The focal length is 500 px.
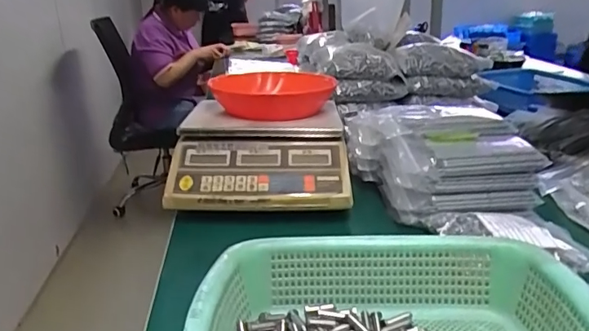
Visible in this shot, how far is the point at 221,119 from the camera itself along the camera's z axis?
766mm

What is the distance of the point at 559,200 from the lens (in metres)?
0.73

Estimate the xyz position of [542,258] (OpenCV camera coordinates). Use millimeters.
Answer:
(215, 80, 437)

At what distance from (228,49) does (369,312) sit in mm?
1790

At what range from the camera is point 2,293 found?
5.903 ft

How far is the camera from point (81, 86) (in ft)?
6.76

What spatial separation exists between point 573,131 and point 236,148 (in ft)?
1.85

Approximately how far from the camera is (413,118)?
2.349ft

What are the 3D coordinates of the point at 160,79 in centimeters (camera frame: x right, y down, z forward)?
(-52.9, -34.0, 198.4)

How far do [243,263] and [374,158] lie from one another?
1.197 ft

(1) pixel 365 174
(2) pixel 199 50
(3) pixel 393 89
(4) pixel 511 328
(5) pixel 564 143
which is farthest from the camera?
(2) pixel 199 50

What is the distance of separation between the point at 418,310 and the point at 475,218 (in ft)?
0.63

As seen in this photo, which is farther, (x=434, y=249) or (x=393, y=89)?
(x=393, y=89)

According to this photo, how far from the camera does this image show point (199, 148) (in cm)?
71.7

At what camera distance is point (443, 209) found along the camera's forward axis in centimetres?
66.7

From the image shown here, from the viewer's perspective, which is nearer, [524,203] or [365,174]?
[524,203]

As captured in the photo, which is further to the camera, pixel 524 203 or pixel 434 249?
pixel 524 203

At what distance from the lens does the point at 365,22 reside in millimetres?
1161

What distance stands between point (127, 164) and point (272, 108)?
1.63 metres

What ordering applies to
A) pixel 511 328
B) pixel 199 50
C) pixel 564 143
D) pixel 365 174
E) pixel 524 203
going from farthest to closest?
pixel 199 50
pixel 564 143
pixel 365 174
pixel 524 203
pixel 511 328

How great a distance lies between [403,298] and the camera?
483 millimetres

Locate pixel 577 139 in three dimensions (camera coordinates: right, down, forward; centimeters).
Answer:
(47.8, -4.5, 84.9)

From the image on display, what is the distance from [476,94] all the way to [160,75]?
126.9 cm
